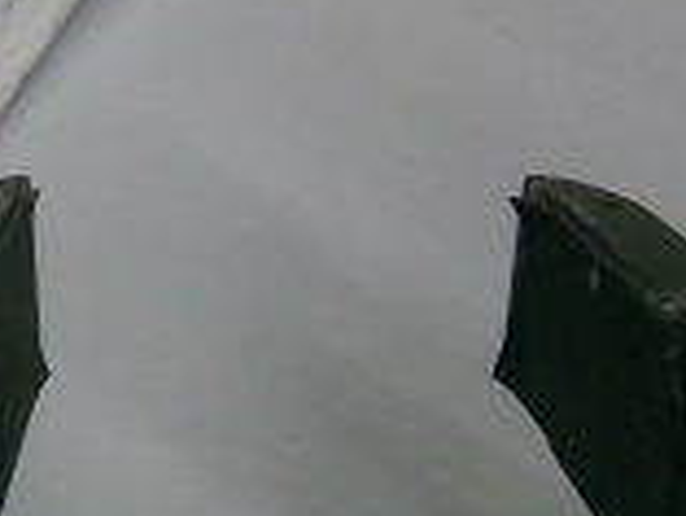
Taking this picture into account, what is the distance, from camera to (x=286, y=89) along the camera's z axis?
6.59 inches

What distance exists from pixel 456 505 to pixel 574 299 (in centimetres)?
5.6

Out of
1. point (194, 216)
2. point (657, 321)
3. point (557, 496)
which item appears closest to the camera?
point (657, 321)

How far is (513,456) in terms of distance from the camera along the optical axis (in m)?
0.138

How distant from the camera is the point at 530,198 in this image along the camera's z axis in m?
0.095

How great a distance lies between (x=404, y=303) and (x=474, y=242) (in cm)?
1.5

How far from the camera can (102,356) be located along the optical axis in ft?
0.479

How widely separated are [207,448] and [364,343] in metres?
0.028

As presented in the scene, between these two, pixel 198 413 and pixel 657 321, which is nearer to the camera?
pixel 657 321

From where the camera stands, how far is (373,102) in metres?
0.165

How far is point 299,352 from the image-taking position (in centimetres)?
14.6

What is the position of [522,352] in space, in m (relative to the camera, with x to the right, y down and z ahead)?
(0.017, 0.009, 0.098)

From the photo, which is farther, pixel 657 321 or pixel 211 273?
pixel 211 273

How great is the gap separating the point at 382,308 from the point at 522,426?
2.6cm

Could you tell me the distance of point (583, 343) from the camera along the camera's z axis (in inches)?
3.40

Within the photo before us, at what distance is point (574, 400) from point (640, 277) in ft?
0.047

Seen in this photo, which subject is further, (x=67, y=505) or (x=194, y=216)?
(x=194, y=216)

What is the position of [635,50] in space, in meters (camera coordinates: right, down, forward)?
(0.049, -0.036, 0.168)

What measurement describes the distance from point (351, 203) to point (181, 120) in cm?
3.4

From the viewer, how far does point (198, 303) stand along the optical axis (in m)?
0.150

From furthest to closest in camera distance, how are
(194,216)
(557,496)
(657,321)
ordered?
1. (194,216)
2. (557,496)
3. (657,321)

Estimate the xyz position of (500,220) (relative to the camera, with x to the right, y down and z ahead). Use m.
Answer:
(0.024, -0.006, 0.154)

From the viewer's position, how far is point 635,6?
0.173m
